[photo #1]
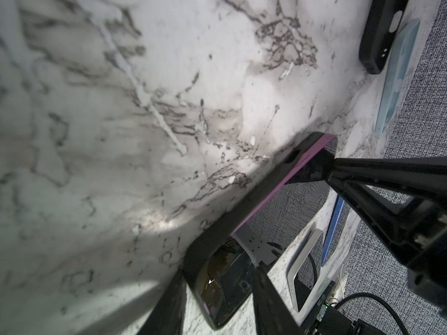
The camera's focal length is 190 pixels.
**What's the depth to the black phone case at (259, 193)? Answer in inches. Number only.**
4.5

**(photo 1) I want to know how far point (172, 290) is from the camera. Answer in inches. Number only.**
2.9

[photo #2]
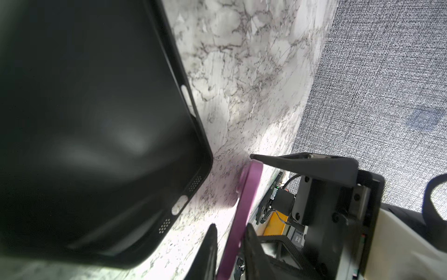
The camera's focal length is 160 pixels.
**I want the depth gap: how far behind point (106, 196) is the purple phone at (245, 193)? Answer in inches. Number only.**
0.8

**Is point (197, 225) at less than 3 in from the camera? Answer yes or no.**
No

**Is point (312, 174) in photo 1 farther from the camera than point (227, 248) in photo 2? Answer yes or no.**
Yes

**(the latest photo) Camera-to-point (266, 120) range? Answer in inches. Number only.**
8.8

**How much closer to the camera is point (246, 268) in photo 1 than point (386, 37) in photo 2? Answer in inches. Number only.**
14.5

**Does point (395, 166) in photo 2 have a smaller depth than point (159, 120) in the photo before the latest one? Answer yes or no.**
No

